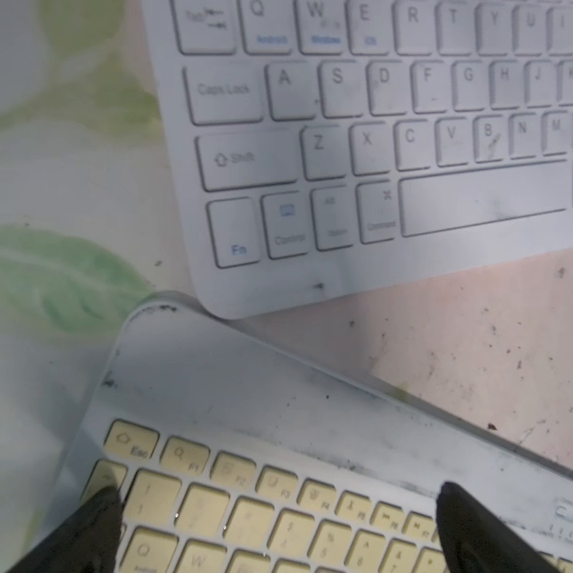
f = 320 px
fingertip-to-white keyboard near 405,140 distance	0.113 meters.
